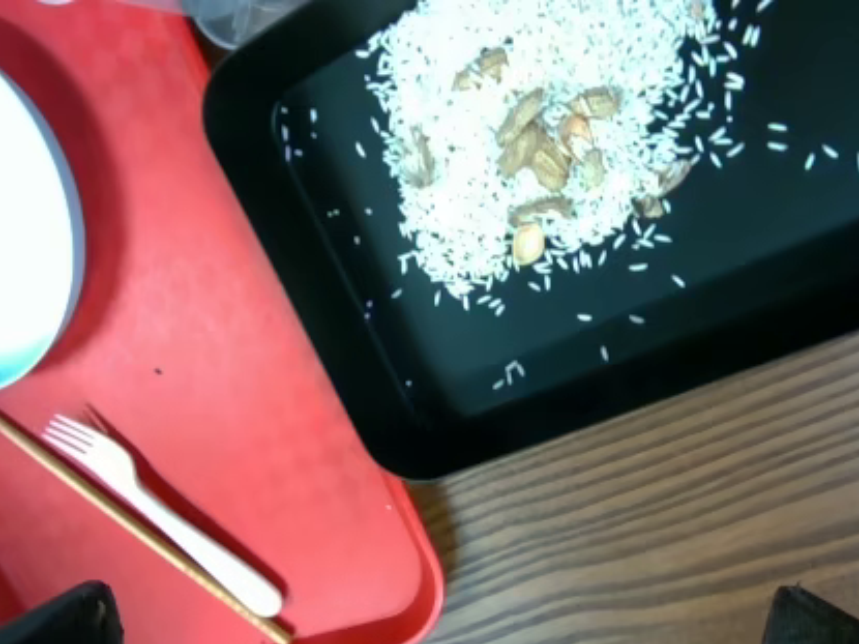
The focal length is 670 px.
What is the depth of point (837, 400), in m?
0.275
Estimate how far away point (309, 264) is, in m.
0.294
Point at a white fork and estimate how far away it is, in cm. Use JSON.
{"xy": [100, 454], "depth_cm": 36.3}
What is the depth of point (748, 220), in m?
0.260
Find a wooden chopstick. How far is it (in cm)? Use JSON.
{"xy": [17, 435], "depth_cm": 37.5}
